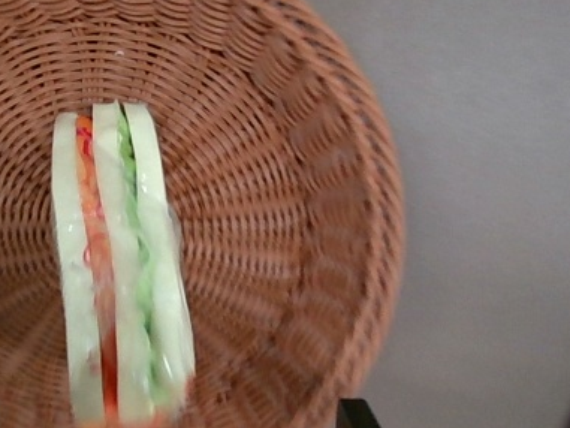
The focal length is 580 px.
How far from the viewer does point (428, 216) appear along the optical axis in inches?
13.34

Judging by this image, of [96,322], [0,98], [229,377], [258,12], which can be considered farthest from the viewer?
[229,377]

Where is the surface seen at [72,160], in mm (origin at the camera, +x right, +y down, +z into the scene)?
(-95, -24, 249)

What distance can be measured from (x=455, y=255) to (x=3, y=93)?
26.4cm

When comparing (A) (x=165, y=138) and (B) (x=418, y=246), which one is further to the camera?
(B) (x=418, y=246)

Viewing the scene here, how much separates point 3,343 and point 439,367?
255mm

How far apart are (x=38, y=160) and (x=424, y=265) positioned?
0.732 feet

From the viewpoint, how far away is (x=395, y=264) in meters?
0.28

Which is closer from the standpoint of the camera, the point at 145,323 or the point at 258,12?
the point at 145,323

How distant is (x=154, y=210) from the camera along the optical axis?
24.7 cm

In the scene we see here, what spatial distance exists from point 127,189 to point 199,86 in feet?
0.26

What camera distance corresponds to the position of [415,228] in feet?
1.11

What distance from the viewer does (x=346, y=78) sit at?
264 millimetres

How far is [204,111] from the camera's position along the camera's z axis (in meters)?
0.30

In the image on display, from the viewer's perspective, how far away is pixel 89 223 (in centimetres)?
23.7

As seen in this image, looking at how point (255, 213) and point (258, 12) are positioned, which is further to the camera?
point (255, 213)

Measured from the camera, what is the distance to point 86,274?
23.0 cm

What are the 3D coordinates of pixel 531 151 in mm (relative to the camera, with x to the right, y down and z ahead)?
(135, -34, 339)

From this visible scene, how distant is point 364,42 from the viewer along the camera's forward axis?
0.32m

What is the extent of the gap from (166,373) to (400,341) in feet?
0.55

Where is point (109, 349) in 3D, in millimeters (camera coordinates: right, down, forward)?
(-69, 54, 223)

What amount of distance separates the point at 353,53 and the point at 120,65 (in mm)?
124

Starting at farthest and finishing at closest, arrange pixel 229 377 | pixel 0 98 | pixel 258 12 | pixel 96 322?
pixel 229 377, pixel 0 98, pixel 258 12, pixel 96 322
